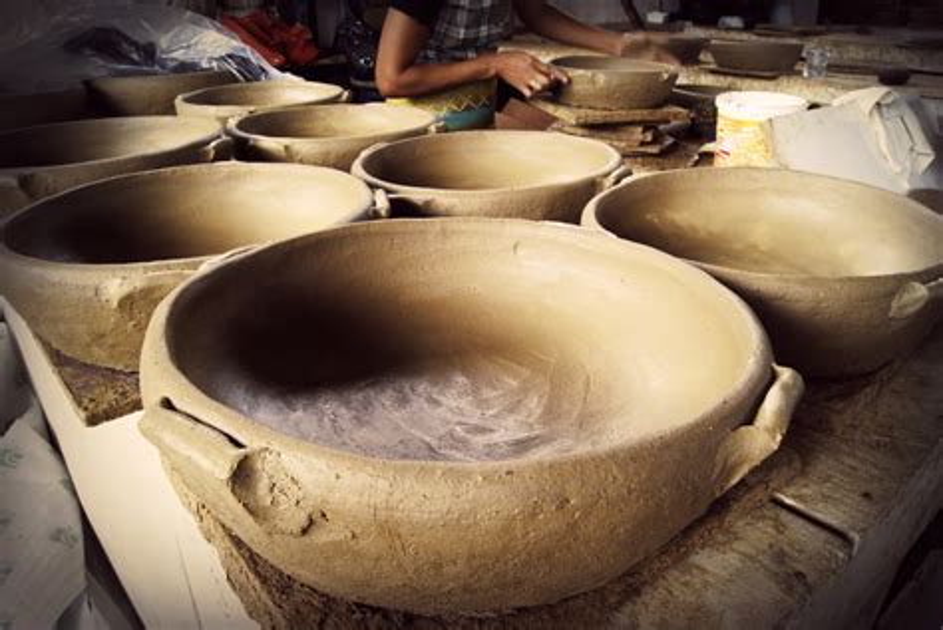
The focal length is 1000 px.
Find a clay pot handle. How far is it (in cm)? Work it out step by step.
Location: (758, 432)
Opposite edges: (715, 493), (798, 374)
Size in pixels = sqrt((798 - 715)**2 + (493 - 374)**2) = 145 px
Physical size ~ 7.7 cm
Depth = focal length * physical size / size in pixels = 1000 * 7.7 / 145 = 53.1 cm
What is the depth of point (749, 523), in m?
0.62
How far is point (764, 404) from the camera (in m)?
0.54
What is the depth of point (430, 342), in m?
0.76
